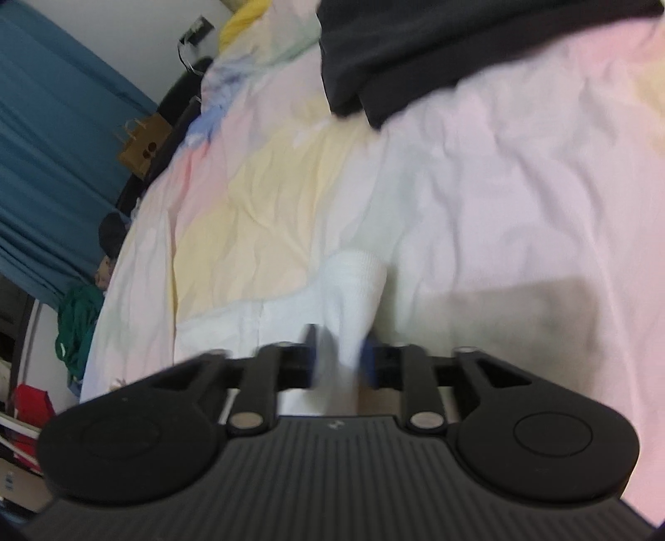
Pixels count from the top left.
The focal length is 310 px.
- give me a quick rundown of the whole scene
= The view is tilted, looking over a bed-like surface covered with a wrinkled pastel sheet, with a black gripper in the foreground and a white cloth bunched up at its fingers. A folded black cloth lies further up on the sheet. In the background there's a blue curtain, a brown bag and some green and red items off to the side.
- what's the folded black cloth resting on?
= It's lying on the pastel-coloured sheet.
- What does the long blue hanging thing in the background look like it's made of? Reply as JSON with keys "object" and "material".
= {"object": "blue curtain", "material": "fabric"}
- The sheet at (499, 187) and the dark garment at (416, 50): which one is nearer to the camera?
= sheet
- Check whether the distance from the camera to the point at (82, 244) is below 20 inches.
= no
